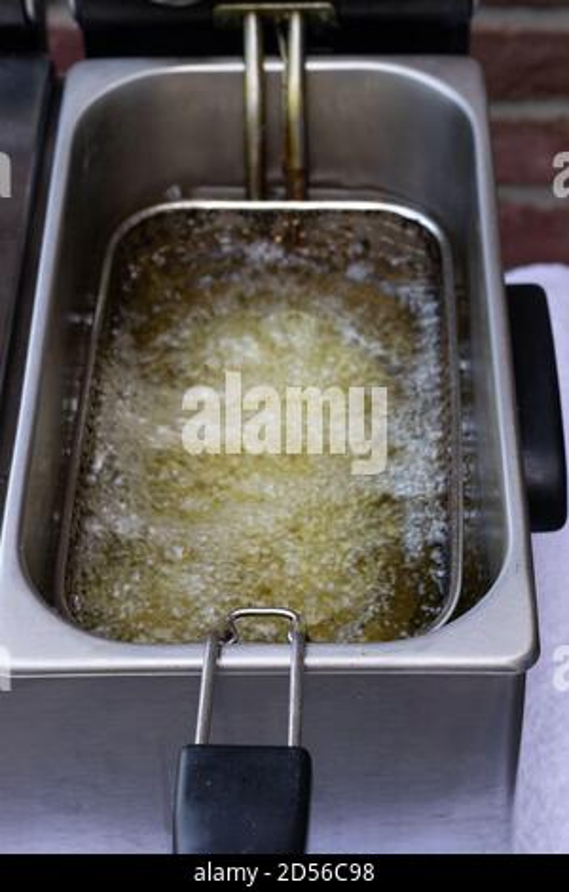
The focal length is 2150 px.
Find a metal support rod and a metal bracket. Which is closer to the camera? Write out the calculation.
Metal support rod: at (255, 107), depth ≈ 92.1 cm
Metal bracket: at (234, 638), depth ≈ 75.4 cm
Depths: 75.4 < 92.1
Closer: metal bracket
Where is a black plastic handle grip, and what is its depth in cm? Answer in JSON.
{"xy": [241, 799], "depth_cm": 68.8}
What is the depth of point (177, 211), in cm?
95.4
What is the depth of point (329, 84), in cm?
92.7
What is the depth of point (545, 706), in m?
0.828
